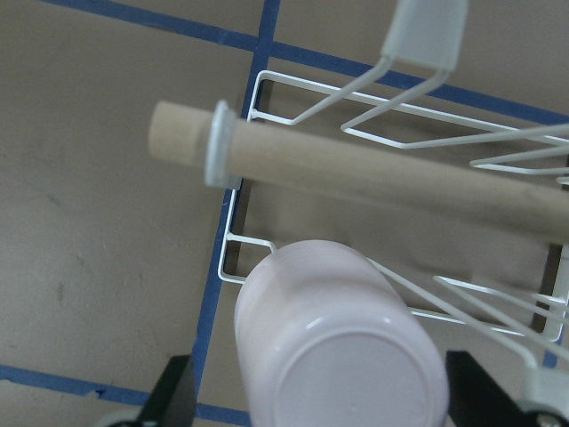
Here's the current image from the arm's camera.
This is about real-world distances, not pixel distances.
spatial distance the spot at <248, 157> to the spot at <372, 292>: 58 mm.
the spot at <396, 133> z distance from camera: 271 mm.
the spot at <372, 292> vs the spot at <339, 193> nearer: The spot at <339, 193>.
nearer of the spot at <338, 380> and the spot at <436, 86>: The spot at <338, 380>.
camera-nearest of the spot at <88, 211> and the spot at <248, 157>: The spot at <248, 157>.
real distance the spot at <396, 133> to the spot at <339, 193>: 190 mm.
